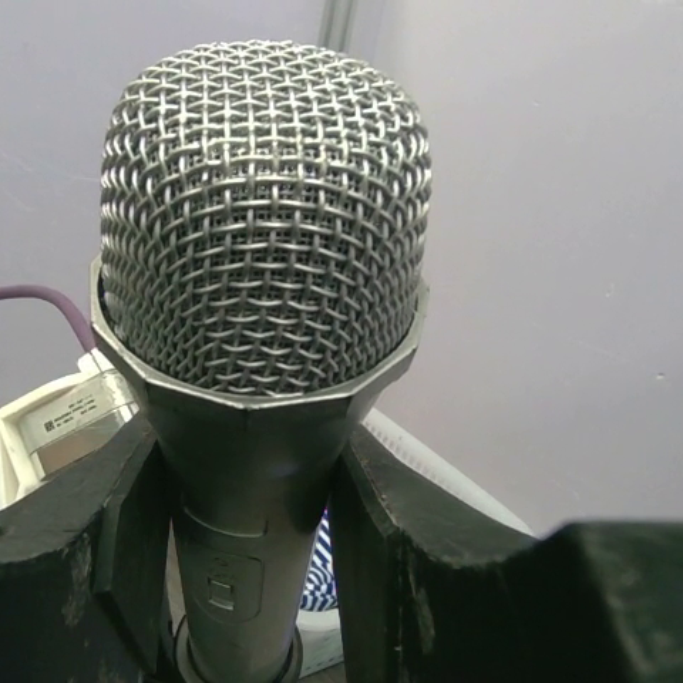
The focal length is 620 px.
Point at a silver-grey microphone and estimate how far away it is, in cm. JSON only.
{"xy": [259, 290], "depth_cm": 8.2}
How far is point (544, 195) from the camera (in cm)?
61.9
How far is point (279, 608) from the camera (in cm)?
13.5
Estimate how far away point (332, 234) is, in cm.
8.0
